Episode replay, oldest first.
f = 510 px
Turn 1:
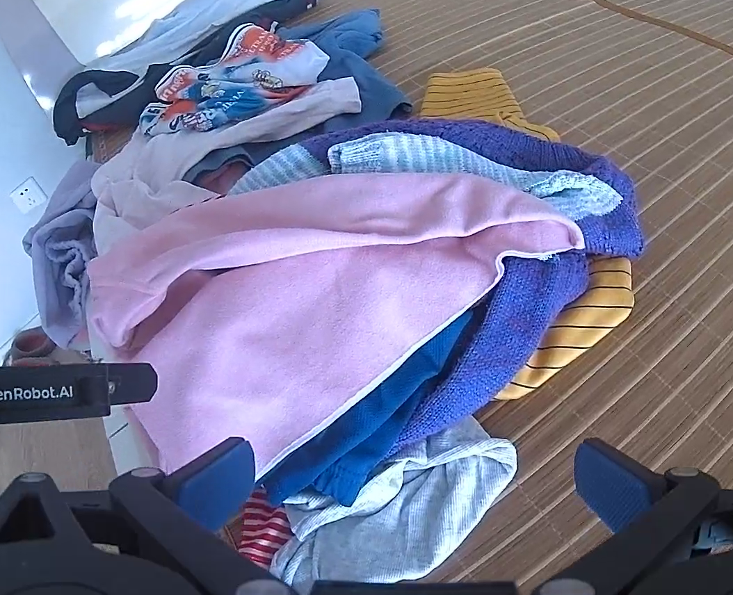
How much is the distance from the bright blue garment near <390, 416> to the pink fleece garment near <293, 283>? 10.3 cm
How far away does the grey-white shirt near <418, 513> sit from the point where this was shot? 30.3 cm
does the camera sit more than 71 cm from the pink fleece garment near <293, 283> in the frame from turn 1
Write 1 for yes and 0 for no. 0
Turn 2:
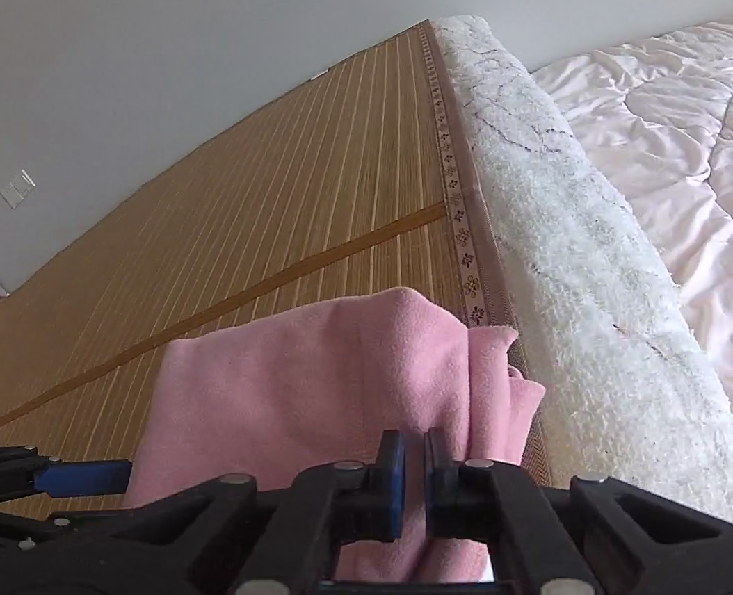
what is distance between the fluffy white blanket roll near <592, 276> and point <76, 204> 168.7 cm
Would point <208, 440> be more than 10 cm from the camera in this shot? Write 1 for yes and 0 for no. 1
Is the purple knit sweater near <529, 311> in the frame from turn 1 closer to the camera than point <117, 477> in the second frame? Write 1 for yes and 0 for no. 0
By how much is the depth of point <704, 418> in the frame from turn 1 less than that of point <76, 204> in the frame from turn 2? 125.7 cm
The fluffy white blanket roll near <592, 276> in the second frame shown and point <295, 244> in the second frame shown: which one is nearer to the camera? the fluffy white blanket roll near <592, 276> in the second frame shown
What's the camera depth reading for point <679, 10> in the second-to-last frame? 63.8 cm
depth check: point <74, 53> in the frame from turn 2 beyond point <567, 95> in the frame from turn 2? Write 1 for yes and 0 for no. 1
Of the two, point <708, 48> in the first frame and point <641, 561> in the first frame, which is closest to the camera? point <641, 561> in the first frame
